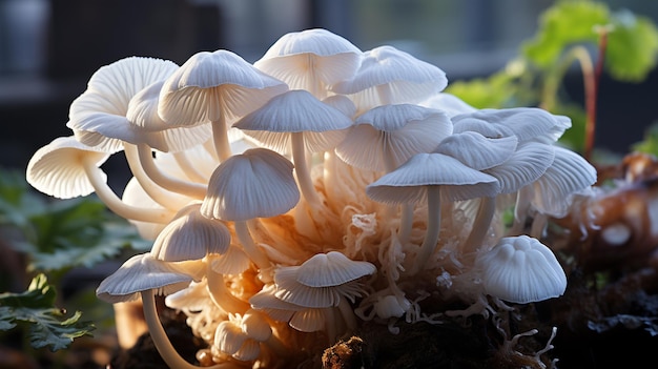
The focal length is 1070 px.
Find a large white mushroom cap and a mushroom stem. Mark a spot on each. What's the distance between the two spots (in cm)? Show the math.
Large white mushroom cap: pixel (311, 60), depth ≈ 39.2 cm
Mushroom stem: pixel (121, 204), depth ≈ 41.3 cm
Gap in the image plane ≈ 9.1 cm
Depth gap = 41.3 - 39.2 = 2.1 cm
Total distance = √(gap in the image plane² + depth gap²) = √(9.1² + 2.1²) = 9.3 cm
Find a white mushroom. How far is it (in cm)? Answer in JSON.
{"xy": [81, 178], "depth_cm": 42.9}
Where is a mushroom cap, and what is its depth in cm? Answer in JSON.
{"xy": [432, 176], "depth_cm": 34.2}
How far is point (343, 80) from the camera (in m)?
0.387
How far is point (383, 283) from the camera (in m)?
0.396
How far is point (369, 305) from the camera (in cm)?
38.6
